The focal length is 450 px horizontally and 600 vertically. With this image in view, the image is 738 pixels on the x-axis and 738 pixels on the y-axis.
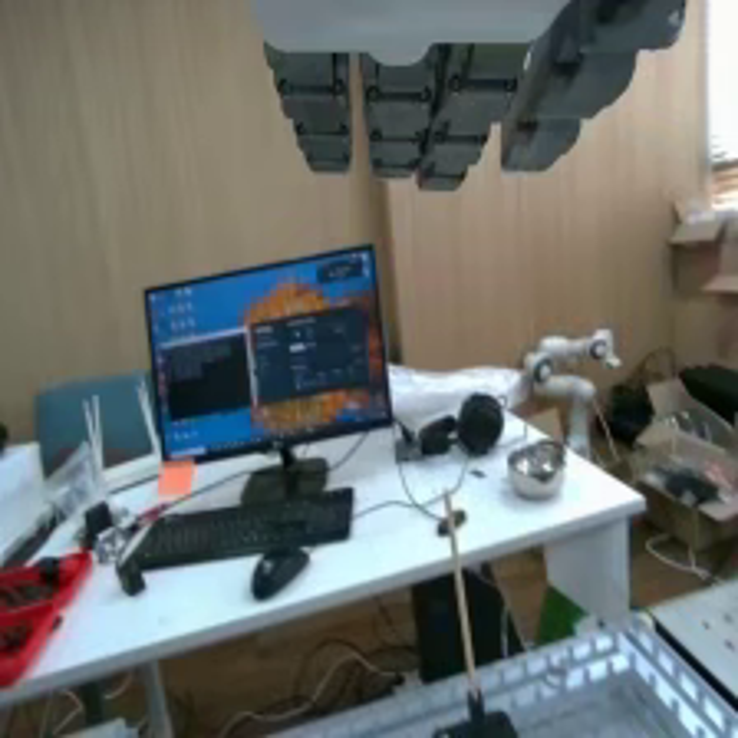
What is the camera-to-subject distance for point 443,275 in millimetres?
2634

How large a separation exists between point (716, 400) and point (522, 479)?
1921mm

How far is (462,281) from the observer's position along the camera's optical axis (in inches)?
104.95

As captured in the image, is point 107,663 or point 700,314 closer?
point 107,663

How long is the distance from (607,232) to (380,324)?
8.017ft

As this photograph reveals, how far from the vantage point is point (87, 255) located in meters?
2.54

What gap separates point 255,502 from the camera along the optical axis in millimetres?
1009

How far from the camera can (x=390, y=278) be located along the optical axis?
2689 mm

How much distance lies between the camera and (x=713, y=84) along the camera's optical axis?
2911 mm

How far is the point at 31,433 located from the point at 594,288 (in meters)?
3.48

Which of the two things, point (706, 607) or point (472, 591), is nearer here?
point (706, 607)

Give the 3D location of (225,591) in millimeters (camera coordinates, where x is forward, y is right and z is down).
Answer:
(759, -250, 285)

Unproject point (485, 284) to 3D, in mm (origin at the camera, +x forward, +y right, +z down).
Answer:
(2704, 671, -372)

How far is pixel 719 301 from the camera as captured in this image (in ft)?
8.98

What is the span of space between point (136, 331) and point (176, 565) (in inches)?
81.27

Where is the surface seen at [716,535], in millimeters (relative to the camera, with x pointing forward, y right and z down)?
(2025, 1551, 573)

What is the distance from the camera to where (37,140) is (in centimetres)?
247.4

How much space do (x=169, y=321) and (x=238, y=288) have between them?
17.3 centimetres

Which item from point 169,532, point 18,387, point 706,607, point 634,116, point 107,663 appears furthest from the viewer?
point 634,116

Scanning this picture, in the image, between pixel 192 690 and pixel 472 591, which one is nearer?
pixel 472 591

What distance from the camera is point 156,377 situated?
1055mm

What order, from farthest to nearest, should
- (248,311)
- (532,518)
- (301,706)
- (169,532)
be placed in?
(301,706) > (248,311) > (169,532) > (532,518)

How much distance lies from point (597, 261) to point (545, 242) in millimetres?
406
